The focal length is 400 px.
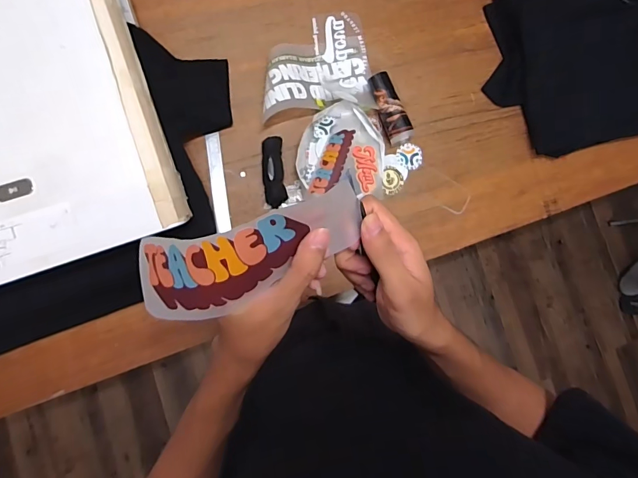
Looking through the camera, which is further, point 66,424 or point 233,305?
point 66,424

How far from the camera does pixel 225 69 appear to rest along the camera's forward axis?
762 millimetres

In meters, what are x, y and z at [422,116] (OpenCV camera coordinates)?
(0.217, -0.260, 0.810)

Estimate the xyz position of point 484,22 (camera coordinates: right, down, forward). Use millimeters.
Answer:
(367, -481, 831)

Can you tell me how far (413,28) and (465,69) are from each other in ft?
0.465

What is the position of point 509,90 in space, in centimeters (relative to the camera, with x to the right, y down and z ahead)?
(41.5, -32.4, 82.7)

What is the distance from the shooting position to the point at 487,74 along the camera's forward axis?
0.820 meters

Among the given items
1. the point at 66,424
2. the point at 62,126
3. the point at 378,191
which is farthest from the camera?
the point at 66,424

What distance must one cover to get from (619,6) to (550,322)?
126.1cm

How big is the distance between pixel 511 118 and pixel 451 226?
27.5cm

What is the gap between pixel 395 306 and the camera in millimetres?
293

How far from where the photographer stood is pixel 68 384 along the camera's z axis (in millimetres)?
717

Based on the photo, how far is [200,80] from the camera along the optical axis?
707 millimetres

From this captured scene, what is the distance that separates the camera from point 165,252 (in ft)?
0.892

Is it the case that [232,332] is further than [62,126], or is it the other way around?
[62,126]

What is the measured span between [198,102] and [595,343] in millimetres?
1855

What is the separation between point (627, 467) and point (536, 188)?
656 millimetres

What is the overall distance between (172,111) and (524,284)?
154.7cm

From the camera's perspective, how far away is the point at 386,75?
0.765 meters

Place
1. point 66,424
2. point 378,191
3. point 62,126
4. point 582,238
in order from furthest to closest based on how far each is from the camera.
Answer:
point 582,238
point 66,424
point 378,191
point 62,126

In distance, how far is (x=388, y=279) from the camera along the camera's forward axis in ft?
0.948

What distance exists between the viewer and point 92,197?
22.75 inches

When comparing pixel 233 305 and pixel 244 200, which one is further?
pixel 244 200
